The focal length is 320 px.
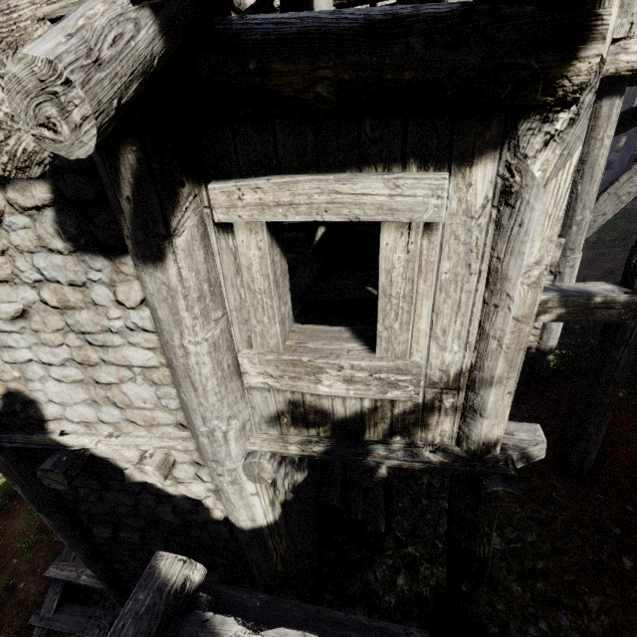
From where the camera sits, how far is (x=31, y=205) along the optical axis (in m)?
2.12

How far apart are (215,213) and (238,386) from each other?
4.55ft

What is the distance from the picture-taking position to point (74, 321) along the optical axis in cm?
255

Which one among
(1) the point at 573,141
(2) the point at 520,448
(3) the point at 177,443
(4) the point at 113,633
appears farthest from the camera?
(3) the point at 177,443

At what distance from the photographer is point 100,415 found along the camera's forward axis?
3008mm

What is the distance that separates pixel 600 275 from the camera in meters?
9.77

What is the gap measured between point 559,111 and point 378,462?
2.54 metres

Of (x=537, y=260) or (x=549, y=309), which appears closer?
(x=537, y=260)

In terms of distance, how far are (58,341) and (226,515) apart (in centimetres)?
238

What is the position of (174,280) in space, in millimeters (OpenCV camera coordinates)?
(-909, -242, 2014)

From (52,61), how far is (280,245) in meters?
1.57

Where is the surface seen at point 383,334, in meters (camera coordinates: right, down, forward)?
(0.45, 0.11, 2.18)

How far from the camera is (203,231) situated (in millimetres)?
2047

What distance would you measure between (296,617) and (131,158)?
3.14m

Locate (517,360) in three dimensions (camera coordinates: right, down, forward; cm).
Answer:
(131, 28, 210)

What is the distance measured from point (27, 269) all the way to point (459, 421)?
3.50 meters

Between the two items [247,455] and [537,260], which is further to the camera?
[247,455]

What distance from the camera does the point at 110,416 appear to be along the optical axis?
118 inches

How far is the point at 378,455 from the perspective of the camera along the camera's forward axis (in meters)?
2.64

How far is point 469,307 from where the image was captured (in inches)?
79.7

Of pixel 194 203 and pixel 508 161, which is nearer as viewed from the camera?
pixel 508 161

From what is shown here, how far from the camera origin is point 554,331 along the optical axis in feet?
22.3

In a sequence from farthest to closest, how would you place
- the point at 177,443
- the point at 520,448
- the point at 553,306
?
the point at 553,306 > the point at 177,443 > the point at 520,448
